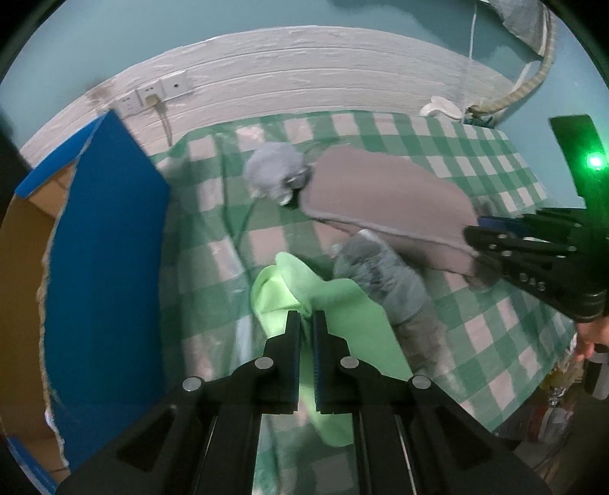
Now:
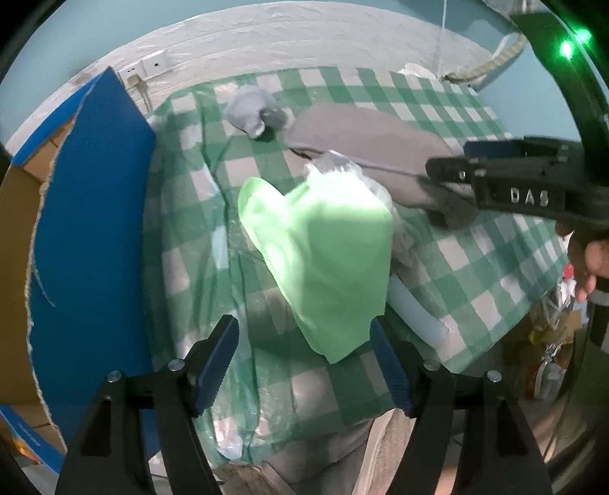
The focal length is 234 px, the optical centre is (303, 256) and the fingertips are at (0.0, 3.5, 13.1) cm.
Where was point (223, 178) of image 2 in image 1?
[247, 254]
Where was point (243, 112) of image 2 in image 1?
[265, 180]
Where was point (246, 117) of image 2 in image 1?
[269, 187]
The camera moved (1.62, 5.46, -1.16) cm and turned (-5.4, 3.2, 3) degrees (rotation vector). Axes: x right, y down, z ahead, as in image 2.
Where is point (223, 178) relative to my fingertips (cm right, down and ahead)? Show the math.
Match in image 1: (247, 254)
Lens distortion: too large to triangulate
Estimated depth ≈ 19.9 cm
Right of the camera ≈ -7.4 cm
Down from the camera ≈ -7.2 cm
Offset = (right, down, depth) - fingertips = (-7.4, -7.2, 19.9) - (0.0, 3.5, 13.1) = (-7.4, -10.7, 6.8) cm
Would closing now pinch that exact spot? no
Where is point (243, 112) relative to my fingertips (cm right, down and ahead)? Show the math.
Match in image 1: (265, 180)
Lens distortion: too large to triangulate
Estimated depth ≈ 18.3 cm
Right of the camera ≈ -5.6 cm
Down from the camera ≈ -13.5 cm
Offset = (right, down, depth) - fingertips = (-5.6, -13.5, 18.3) - (0.0, 3.5, 13.1) = (-5.6, -17.0, 5.2) cm
Would closing now pinch that exact spot? no
